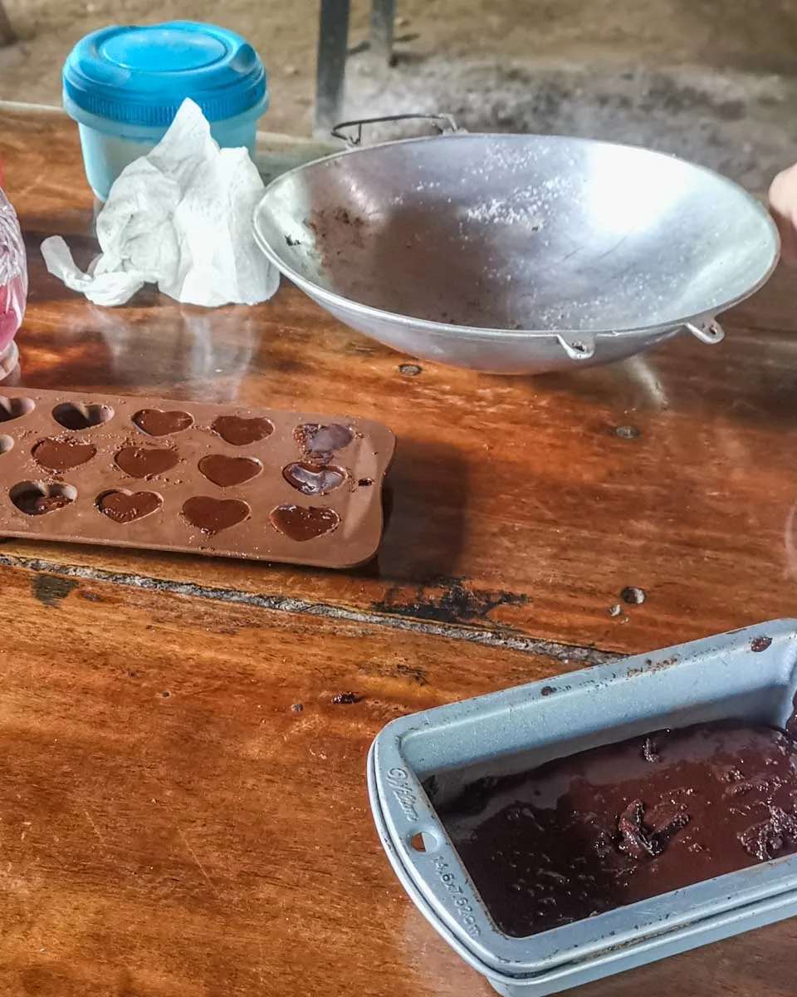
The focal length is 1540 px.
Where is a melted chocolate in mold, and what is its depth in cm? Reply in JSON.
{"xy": [214, 513], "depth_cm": 67.8}
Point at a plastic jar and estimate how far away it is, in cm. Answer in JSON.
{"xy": [155, 89], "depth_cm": 85.2}
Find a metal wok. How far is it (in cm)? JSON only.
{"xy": [517, 248], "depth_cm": 86.2}
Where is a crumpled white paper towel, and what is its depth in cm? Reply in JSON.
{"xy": [178, 225], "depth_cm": 83.7}
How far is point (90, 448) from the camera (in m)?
0.707
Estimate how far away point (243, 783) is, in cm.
59.5
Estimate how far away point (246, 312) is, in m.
0.836
